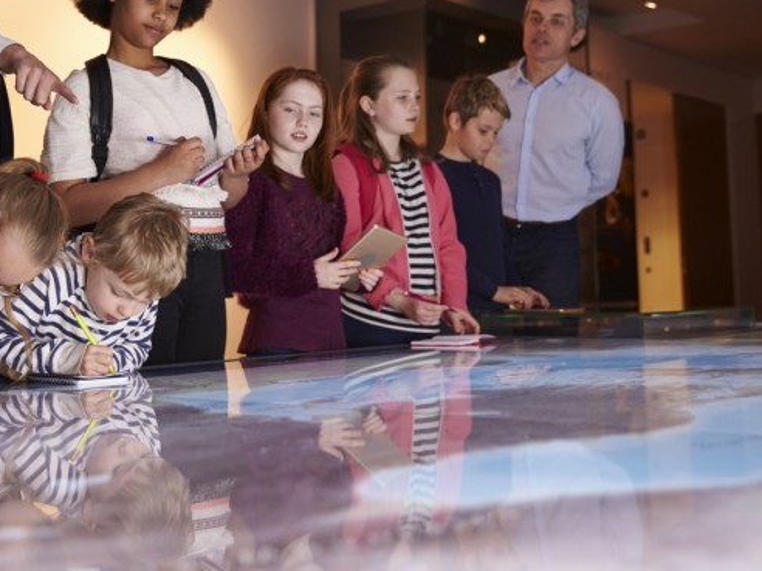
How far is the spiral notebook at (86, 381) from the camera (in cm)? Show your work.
Opposite edges: (26, 383), (131, 381)
True size ≈ 14.4 cm
Size in pixels = √((131 − 26)² + (383 − 381)²) = 105 px
Focal length ≈ 1070 px
Depth = focal length × true size / size in pixels = 1070 × 14.4 / 105 = 146.7 cm
